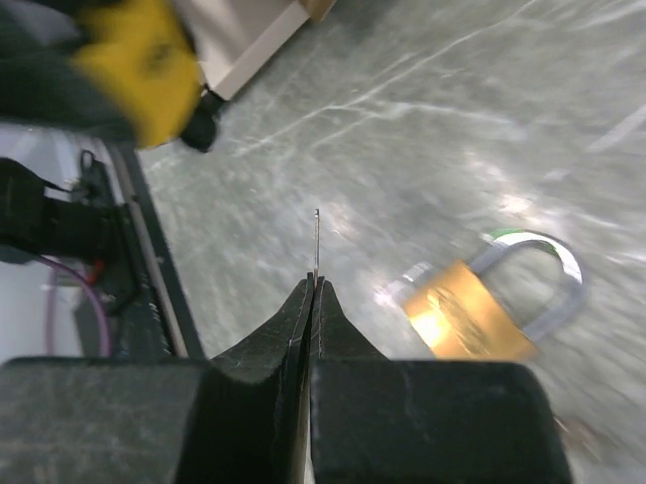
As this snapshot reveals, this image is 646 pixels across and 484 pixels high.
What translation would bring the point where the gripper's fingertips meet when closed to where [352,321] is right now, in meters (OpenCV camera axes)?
(0.022, 0.042, 0.144)

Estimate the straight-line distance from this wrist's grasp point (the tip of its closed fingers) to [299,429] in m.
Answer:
0.095

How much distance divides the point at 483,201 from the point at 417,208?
45mm

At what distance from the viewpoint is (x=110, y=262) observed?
1.450 feet

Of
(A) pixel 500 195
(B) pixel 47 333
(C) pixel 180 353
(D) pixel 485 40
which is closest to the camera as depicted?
(A) pixel 500 195

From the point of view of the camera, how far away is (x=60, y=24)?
0.379 ft

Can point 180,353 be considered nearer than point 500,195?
No

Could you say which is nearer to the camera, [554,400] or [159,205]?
[554,400]

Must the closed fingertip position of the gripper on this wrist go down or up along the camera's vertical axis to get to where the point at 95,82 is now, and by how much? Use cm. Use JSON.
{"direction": "up", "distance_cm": 6.6}

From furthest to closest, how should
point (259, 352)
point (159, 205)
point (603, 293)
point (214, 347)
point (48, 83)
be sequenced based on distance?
1. point (159, 205)
2. point (214, 347)
3. point (603, 293)
4. point (48, 83)
5. point (259, 352)

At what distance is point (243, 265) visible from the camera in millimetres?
356

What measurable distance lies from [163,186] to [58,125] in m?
0.319

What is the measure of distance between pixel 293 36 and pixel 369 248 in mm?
225

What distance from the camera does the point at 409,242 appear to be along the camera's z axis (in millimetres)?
283

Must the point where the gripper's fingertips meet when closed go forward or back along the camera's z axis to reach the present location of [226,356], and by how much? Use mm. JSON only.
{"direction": "back", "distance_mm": 70}

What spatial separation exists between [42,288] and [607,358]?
23.96 inches

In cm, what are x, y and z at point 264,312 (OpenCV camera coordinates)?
(-5.5, 6.1, 33.5)

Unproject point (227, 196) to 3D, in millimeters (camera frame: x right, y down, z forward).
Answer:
(-99, -42, 382)

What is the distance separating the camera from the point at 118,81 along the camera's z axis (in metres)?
0.123

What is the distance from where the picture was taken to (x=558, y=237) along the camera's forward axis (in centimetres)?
23.7

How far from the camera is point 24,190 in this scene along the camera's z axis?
366 millimetres

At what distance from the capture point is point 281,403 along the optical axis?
0.188 ft

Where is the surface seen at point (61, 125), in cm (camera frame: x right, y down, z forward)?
(-9.0, -3.8, 13.1)

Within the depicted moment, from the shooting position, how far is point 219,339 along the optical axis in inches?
13.94

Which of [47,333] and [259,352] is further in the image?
[47,333]

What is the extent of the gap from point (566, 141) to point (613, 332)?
0.379 ft

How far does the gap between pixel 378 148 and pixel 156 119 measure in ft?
0.654
